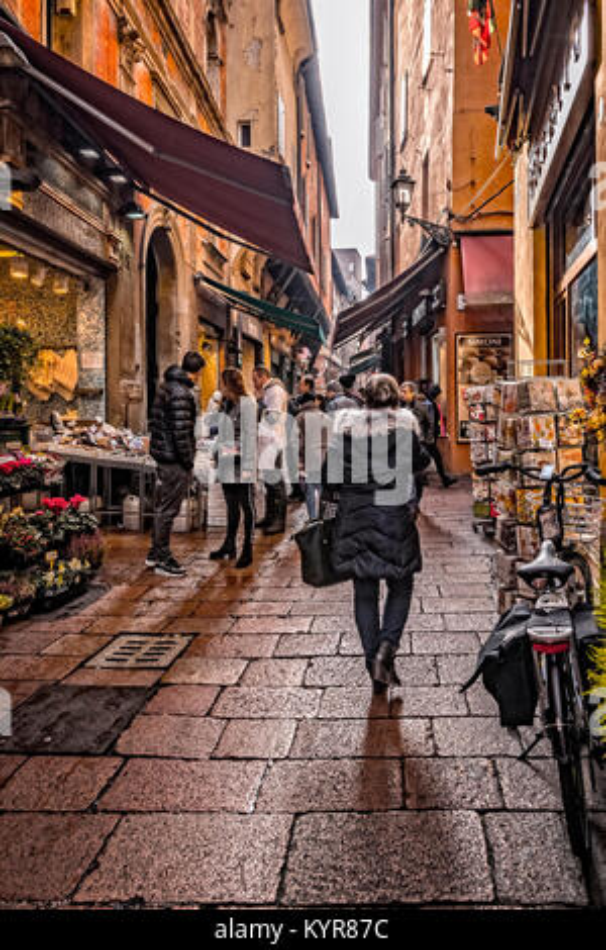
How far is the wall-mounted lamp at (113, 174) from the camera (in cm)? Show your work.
Endpoints: (100, 172), (129, 180)
Actual span: about 34.8 cm
Span in pixels = sqrt((129 - 100)^2 + (180 - 172)^2) = 30 px
Focal length: about 810 px
Distance from the camera = focal length * actual span / span in pixels = 810 * 34.8 / 30 = 939.6 cm
